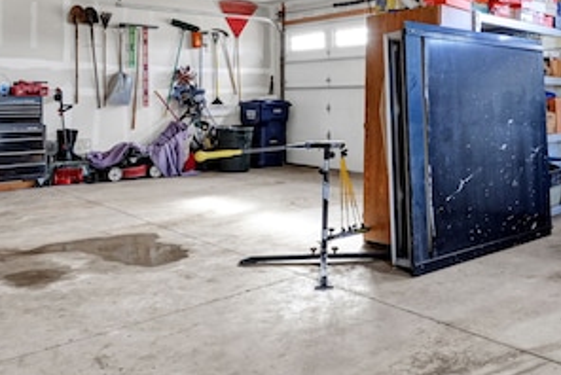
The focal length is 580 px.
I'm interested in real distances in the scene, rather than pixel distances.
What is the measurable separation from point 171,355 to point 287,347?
54 centimetres

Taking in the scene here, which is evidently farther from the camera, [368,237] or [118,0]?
[118,0]

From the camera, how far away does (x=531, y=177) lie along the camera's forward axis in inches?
184

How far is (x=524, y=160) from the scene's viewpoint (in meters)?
4.58

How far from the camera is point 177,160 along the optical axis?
9308 mm

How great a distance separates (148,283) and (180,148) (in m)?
5.39

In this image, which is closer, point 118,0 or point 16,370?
point 16,370

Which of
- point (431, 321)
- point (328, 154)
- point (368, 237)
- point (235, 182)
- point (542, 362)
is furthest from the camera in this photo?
point (235, 182)

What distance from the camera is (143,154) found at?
29.8 feet

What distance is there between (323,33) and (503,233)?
5.90 m

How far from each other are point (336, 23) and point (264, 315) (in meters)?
6.72

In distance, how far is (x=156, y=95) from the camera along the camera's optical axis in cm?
953

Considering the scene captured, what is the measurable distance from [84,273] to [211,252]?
2.90 ft

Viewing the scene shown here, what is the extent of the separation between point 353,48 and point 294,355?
268 inches

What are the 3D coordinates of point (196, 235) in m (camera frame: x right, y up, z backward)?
(-0.69, -0.39, -5.40)

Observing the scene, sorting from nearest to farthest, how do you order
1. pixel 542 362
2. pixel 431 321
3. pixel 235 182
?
1. pixel 542 362
2. pixel 431 321
3. pixel 235 182

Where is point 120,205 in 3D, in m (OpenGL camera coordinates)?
(-1.70, -0.15, -6.95)

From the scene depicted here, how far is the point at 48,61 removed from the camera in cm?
873

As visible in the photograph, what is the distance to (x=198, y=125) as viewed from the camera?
9.72m

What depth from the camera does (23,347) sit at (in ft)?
10.6

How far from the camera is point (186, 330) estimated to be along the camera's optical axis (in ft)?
10.8

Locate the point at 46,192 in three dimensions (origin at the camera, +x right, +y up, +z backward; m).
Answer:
(-2.84, 0.01, -8.04)
